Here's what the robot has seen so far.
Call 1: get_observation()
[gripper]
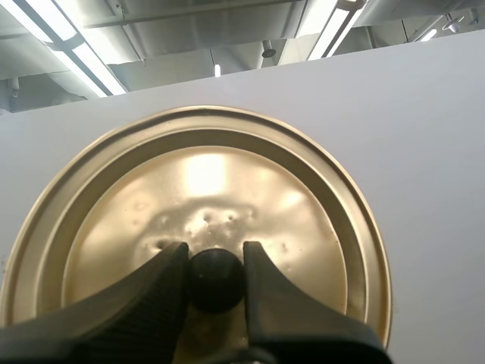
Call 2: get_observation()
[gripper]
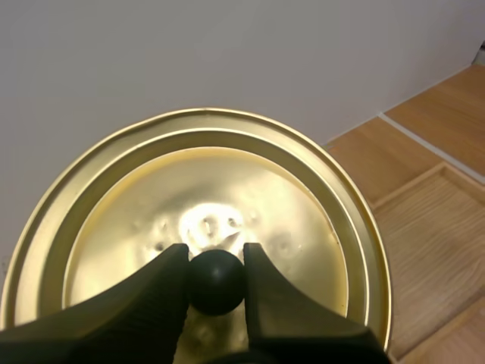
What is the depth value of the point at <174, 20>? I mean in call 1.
2.07 meters
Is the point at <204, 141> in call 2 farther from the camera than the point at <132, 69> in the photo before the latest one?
no
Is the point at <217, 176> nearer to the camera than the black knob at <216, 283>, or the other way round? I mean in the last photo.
the black knob at <216, 283>
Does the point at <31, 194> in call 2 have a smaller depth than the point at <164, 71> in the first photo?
yes
